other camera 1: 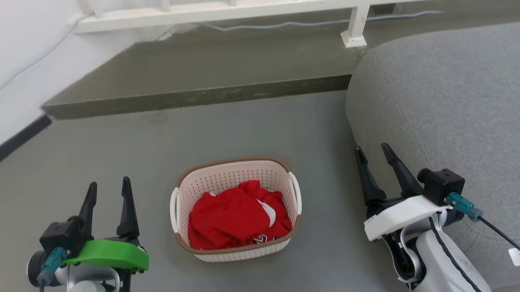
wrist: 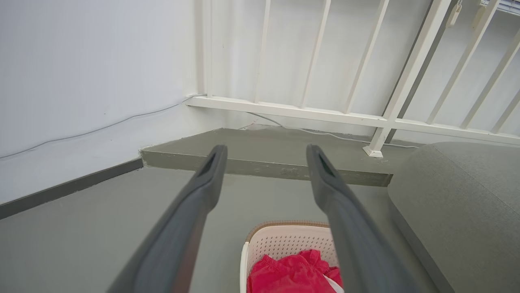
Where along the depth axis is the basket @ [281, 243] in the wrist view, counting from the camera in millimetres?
490

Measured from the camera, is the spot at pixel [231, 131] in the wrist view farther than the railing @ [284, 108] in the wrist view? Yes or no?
Yes.

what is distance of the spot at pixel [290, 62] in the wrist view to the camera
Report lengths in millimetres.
827

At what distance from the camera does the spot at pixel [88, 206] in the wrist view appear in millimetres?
584

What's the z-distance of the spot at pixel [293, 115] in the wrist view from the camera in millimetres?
798

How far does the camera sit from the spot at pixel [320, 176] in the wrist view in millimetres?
85

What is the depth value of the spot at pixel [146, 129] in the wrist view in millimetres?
706

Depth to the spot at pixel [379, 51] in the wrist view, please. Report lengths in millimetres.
811

